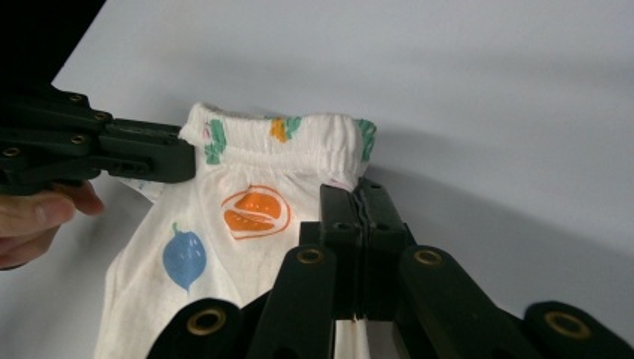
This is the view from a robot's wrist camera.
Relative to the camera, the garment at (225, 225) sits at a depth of 149mm.
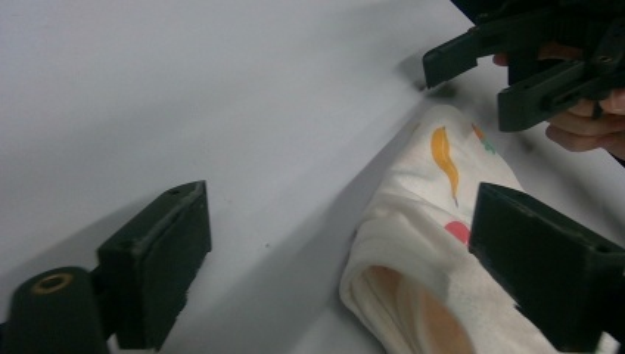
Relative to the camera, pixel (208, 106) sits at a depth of 135mm.
